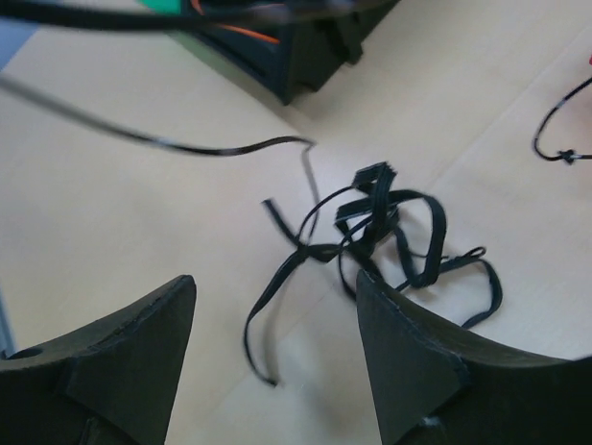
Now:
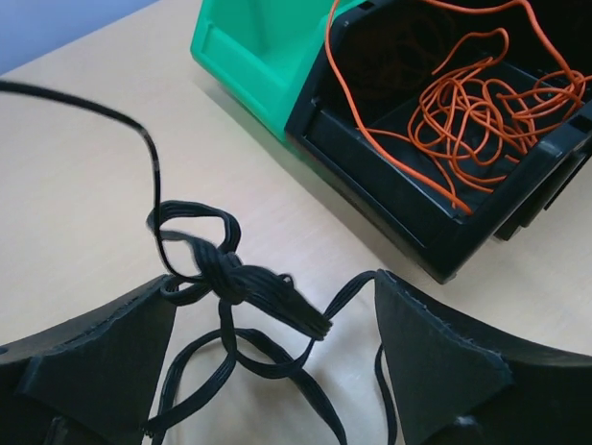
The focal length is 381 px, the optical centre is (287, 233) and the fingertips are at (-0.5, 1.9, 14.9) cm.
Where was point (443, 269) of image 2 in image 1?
[279, 92]
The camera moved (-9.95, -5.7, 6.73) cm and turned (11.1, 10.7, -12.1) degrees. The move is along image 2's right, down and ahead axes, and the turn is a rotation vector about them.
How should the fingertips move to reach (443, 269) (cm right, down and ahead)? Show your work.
Match in image 1: (279, 92)
Lens distortion: small
Without the rotation = (279, 92) rotated by (-11.1, -10.7, 12.1) degrees = (231, 164)
Disparity in x = 231 − 443 = -212 px
Pixels from centre = 231 − 287 = -56 px
Depth = (focal length × move right − pixels from centre × move ahead) / disparity = (381 × (-9.95) − (-56) × 6.73) / (-212) = (-3790.95 − (-376.88)) / (-212) = -3414.07 / (-212) = 16.1 cm
Right of the camera = (x − centre x) × depth / focal length = (443 − 287) × 16.1 / 381 = 6.6 cm
Down from the camera = (y − centre y) × depth / focal length = (269 − 233) × 16.1 / 381 = 1.5 cm
Offset = (right, down, depth) − fingertips = (6.6, 1.5, 16.1) − (-0.5, 1.9, 14.9) = (7.1, -0.4, 1.2) cm
Would closing now pinch that exact spot? no
